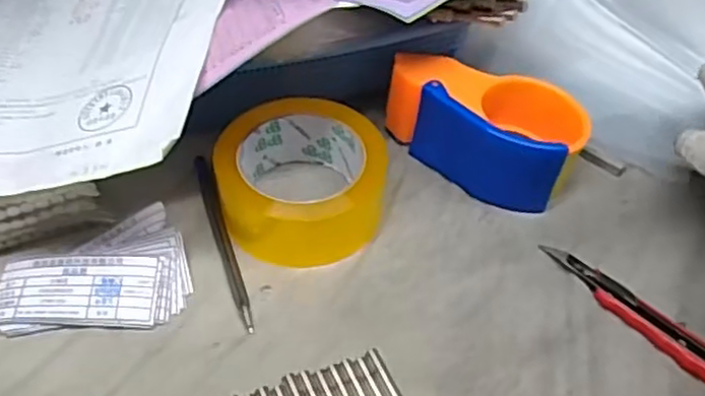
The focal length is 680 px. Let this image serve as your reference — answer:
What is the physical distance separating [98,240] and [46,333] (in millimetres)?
66

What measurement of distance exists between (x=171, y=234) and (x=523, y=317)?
22.2 cm

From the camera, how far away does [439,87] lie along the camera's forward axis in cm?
45.3

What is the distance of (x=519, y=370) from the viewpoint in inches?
15.11

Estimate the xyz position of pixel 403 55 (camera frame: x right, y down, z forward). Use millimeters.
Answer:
(36, -101, 480)

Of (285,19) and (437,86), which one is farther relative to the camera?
(437,86)

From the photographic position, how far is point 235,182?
424mm

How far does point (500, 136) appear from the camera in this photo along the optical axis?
42.9 centimetres

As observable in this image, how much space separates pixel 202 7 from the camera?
42.7 centimetres

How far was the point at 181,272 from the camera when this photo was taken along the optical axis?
1.358 ft

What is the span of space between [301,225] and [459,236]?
10.5 centimetres

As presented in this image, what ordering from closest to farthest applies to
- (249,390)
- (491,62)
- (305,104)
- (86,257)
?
(249,390) < (86,257) < (305,104) < (491,62)

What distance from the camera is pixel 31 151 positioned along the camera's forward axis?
383 millimetres

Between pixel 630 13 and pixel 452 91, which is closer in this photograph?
pixel 452 91

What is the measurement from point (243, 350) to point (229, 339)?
0.011m

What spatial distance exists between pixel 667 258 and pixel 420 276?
16.1 centimetres

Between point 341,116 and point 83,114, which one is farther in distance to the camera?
point 341,116

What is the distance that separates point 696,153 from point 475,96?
0.458 feet

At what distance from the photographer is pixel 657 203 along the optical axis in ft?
1.537

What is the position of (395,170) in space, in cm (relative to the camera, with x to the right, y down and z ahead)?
(3.1, -2.0, 48.0)

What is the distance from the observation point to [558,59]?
0.536 meters

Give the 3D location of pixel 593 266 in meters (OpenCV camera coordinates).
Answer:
(0.153, 0.043, 0.431)

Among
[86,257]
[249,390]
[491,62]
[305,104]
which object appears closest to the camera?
[249,390]
